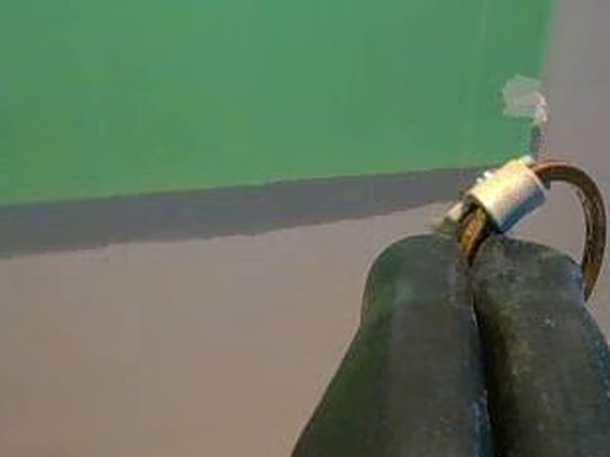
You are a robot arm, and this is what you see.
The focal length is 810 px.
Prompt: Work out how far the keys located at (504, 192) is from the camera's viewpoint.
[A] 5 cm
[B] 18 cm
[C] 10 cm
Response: [C] 10 cm

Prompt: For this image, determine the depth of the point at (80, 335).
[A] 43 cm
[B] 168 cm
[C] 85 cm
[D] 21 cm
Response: [C] 85 cm

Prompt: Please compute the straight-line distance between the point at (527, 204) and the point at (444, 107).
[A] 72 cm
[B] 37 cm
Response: [A] 72 cm

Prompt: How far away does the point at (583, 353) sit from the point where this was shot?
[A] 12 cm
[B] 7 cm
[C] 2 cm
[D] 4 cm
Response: [B] 7 cm

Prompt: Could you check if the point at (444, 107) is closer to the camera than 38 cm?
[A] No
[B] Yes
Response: [A] No

